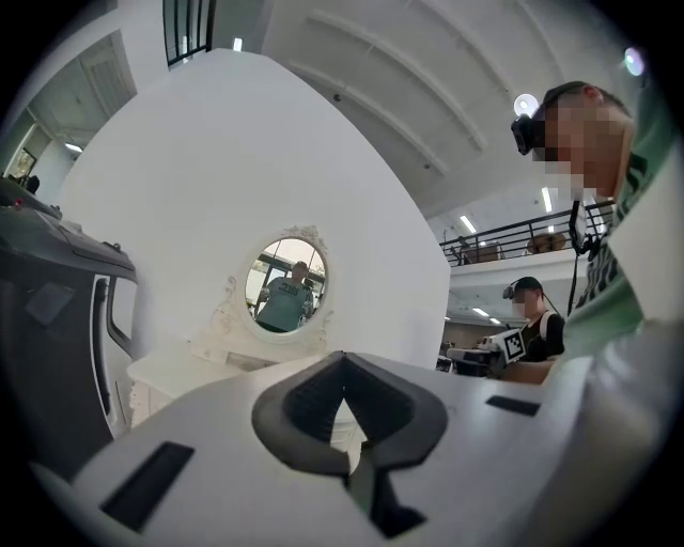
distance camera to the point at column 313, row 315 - 96 centimeters
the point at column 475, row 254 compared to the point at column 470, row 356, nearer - The point at column 470, row 356
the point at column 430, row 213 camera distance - 515 centimeters
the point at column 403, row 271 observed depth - 135 centimeters
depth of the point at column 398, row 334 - 126 centimeters
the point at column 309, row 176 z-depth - 101 centimeters
